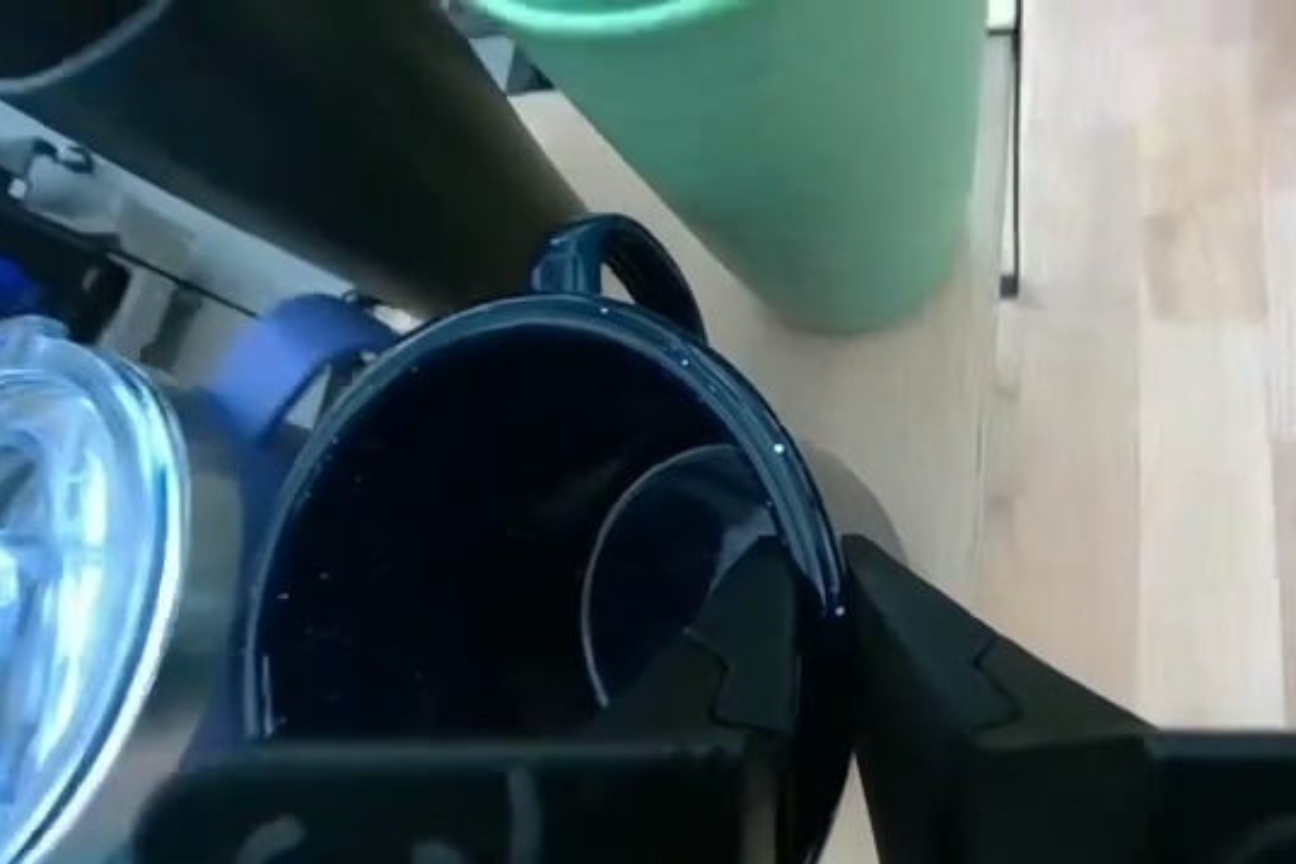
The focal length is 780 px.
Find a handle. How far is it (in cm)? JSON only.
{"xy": [312, 336], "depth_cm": 15.1}
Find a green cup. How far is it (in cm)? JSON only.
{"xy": [783, 107], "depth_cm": 11.3}
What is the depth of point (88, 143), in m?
0.139
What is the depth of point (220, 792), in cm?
3.5
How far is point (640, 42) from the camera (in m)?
0.098
